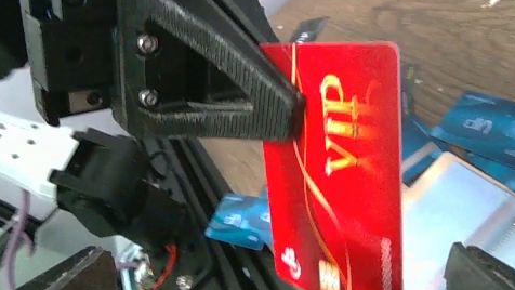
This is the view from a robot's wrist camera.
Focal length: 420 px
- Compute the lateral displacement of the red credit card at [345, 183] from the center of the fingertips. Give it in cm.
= 1.8 right
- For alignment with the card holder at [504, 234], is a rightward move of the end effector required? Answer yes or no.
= yes
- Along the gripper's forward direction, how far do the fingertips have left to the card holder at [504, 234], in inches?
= 5.5
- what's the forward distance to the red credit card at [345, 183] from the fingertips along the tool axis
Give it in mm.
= 29
